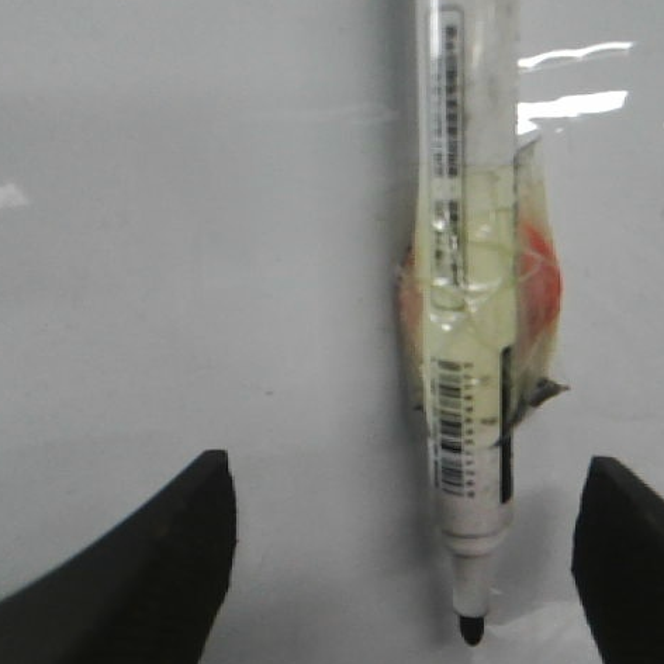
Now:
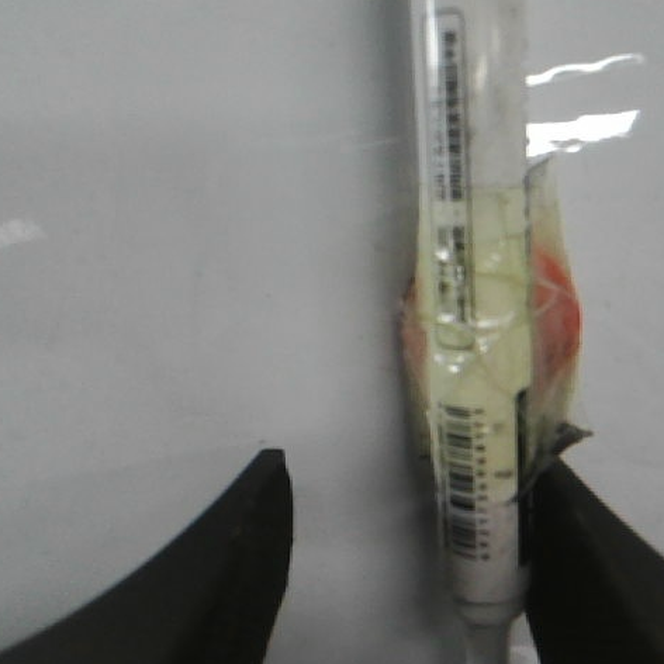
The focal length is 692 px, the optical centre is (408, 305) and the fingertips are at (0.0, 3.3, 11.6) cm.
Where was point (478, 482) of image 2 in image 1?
[465, 427]
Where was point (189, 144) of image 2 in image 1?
[199, 116]
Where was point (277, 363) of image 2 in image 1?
[281, 324]
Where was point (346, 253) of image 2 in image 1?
[349, 222]
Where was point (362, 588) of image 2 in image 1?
[358, 527]
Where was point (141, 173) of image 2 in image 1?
[152, 142]
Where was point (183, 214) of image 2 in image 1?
[192, 182]
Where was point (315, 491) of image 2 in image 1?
[316, 440]
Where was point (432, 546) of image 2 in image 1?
[424, 486]
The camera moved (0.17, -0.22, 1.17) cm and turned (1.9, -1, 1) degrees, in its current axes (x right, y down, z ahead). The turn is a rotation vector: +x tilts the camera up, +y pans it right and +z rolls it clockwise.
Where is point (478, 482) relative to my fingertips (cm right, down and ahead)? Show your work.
Match in image 1: (465, 427)
Lens distortion: small
Without the rotation = (465, 427) rotated by (-1.9, 1, -1) degrees = (480, 450)
Shift in y = 450 - 482 = -32 px
Pixels from centre = 450 - 305 = 145 px
Depth = (focal length · move down - pixels from centre · move ahead) / shift = (692 · (-0.22) - 145 · 1.17) / (-32) = (-152.24 - 169.65) / (-32) = -321.89 / (-32) = 10.1 cm
Right of the camera = (x - centre x) · depth / focal length = (478 - 408) · 10.1 / 692 = 1.0 cm
Down from the camera = (y - centre y) · depth / focal length = (482 - 305) · 10.1 / 692 = 2.6 cm
From the fingertips = (right, down, depth) - fingertips = (1.0, 2.6, 10.1) - (0.0, 3.3, 11.6) = (1.0, -0.7, -1.5) cm
Would closing now pinch that exact spot? maybe
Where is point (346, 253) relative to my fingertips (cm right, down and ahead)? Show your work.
Match in image 1: (349, 222)
Lens distortion: small
Without the rotation = (349, 222) rotated by (-1.9, 1, -1) degrees = (360, 246)
Shift in x = 360 - 346 = 14 px
Pixels from centre = 360 - 408 = -48 px
Depth = (focal length · move right - pixels from centre · move ahead) / shift = (692 · 0.17 - (-48) · 1.17) / 14 = (117.64 - (-56.16)) / 14 = 173.8 / 14 = 12.4 cm
Right of the camera = (x - centre x) · depth / focal length = (346 - 408) · 12.4 / 692 = -1.1 cm
Down from the camera = (y - centre y) · depth / focal length = (253 - 305) · 12.4 / 692 = -0.9 cm
From the fingertips = (right, down, depth) - fingertips = (-1.1, -0.9, 12.4) - (0.0, 3.3, 11.6) = (-1.1, -4.2, 0.8) cm
Would closing now pinch that exact spot? no
